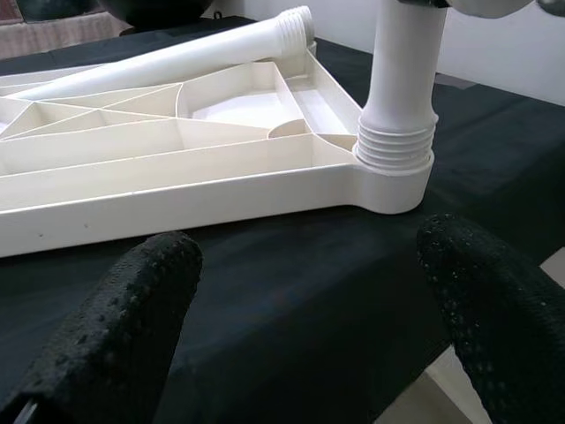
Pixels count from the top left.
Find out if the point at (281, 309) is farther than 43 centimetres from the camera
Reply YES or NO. NO
